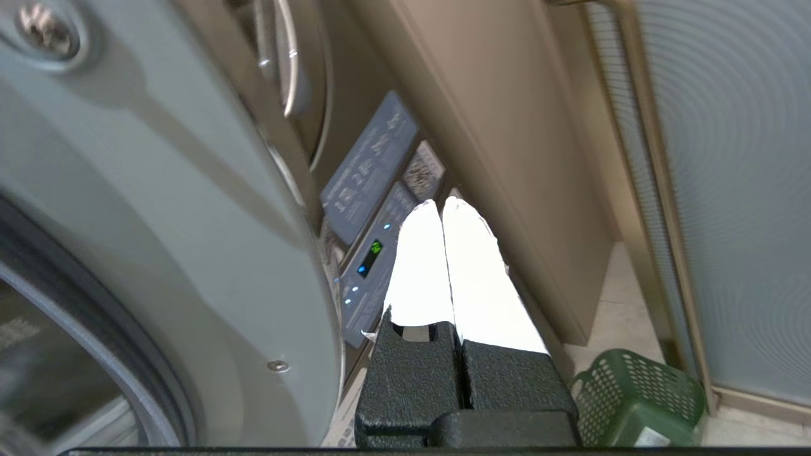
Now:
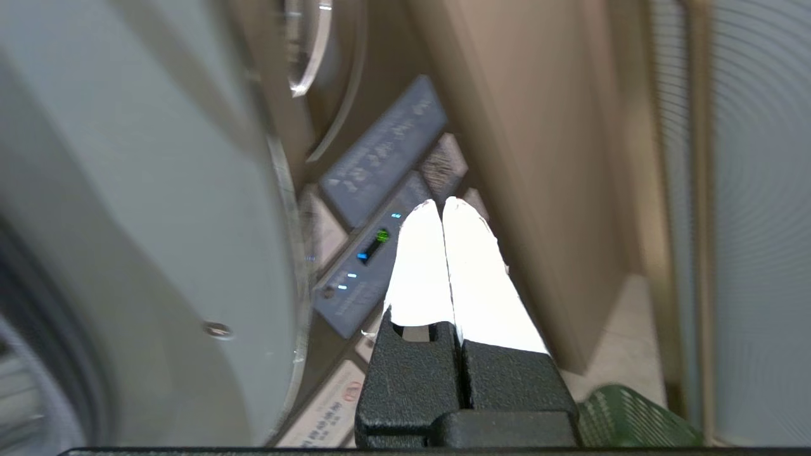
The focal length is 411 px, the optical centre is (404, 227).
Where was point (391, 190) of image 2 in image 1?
[379, 204]
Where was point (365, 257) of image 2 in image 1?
[363, 270]
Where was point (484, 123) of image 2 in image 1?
[454, 125]
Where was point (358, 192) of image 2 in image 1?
[347, 211]
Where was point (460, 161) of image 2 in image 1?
[437, 164]
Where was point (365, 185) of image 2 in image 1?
[352, 203]
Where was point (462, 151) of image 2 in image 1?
[438, 154]
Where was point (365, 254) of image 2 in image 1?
[363, 267]
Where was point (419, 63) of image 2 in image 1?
[385, 79]
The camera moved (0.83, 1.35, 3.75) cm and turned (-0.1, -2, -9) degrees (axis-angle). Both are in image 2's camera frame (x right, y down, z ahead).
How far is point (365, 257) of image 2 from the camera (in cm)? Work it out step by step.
Match in image 1: (363, 270)
Lens distortion: small
Without the rotation = (363, 270) rotated by (0.1, 2, 9) degrees = (371, 263)
Disparity in x = 371 - 365 = 6 px, too small to triangulate
Depth ≈ 64.7 cm
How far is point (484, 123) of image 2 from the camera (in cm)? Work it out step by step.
Match in image 1: (454, 125)
Lens distortion: small
Without the rotation = (454, 125) rotated by (0.1, 2, 9) degrees = (484, 134)
Disparity in y = 134 - 123 = 11 px
Pixels from centre = 134 - 227 = -93 px
Depth = (focal length × move down - pixels from centre × move ahead) / disparity = (411 × 1.35 - (-93) × 3.75) / 11 = (554.85 - (-348.75)) / 11 = 903.6 / 11 = 82.1 cm
